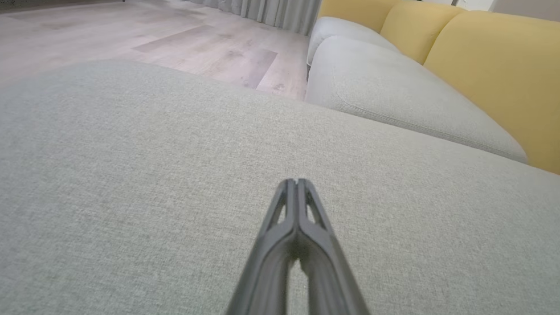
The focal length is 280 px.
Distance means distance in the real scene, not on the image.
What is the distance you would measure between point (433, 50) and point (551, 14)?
19.76 inches

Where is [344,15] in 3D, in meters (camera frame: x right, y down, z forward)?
(0.598, -1.309, 2.557)

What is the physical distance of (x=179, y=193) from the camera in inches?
8.32

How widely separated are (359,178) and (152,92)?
26.7 cm

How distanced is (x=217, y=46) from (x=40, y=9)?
43.25 inches

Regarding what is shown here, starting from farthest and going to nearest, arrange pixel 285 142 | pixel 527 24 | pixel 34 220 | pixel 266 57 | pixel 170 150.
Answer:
pixel 266 57, pixel 527 24, pixel 285 142, pixel 170 150, pixel 34 220

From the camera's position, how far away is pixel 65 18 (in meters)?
1.74

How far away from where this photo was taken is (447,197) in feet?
0.93

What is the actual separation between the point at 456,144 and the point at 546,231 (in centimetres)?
20.6

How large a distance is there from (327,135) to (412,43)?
68.09 inches

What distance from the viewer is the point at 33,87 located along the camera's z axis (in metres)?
0.32

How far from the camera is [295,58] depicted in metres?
2.31

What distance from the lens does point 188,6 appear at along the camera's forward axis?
3.14 meters

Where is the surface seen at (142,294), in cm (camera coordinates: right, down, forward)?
(-7.5, 7.5, 15.1)

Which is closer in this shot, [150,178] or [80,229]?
[80,229]

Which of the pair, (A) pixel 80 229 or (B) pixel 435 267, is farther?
(B) pixel 435 267

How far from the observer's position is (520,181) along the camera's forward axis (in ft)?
1.22

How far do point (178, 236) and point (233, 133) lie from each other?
140mm

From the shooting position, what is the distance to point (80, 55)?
132.5cm

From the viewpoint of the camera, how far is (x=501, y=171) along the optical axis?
39.0cm

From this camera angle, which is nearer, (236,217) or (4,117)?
(236,217)

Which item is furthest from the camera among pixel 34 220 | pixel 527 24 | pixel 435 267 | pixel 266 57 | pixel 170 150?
pixel 266 57

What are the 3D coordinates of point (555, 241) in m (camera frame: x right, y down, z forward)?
(0.289, 0.088, 0.264)
